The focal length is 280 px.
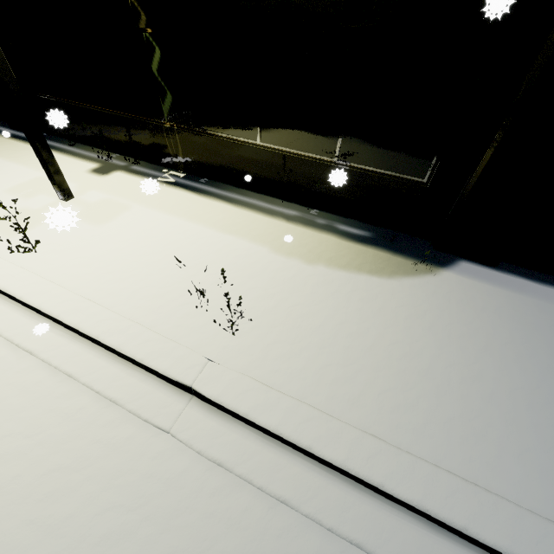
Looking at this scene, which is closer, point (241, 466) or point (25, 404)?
point (241, 466)

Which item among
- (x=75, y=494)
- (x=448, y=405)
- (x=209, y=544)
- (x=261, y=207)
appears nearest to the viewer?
(x=209, y=544)

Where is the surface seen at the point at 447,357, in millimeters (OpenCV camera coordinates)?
(1978, 941, 3221)

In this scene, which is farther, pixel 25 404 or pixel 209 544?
pixel 25 404

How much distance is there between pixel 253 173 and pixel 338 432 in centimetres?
472

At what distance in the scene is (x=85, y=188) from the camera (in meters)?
5.51

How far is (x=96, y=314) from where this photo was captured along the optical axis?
3.34 m

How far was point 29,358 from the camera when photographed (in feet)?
10.5

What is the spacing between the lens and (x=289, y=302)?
368 centimetres

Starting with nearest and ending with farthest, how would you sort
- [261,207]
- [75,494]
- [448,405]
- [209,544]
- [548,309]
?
1. [209,544]
2. [75,494]
3. [448,405]
4. [548,309]
5. [261,207]

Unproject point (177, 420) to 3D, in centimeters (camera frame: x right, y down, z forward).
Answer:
(-99, 143, 277)

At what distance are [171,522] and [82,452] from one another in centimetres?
107

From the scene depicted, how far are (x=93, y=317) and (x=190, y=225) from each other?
7.04ft

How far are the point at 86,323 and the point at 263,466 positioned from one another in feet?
8.25

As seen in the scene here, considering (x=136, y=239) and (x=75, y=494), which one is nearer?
(x=75, y=494)

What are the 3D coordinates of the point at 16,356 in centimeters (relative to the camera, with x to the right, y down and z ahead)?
(-304, 92, 323)

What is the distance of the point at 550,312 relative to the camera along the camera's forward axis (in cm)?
385

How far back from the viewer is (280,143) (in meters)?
5.05

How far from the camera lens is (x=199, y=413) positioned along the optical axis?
282 cm

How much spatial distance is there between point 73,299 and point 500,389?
5074mm

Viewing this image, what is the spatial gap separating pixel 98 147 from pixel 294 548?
854 centimetres

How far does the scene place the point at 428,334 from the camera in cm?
345

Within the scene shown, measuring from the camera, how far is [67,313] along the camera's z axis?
130 inches
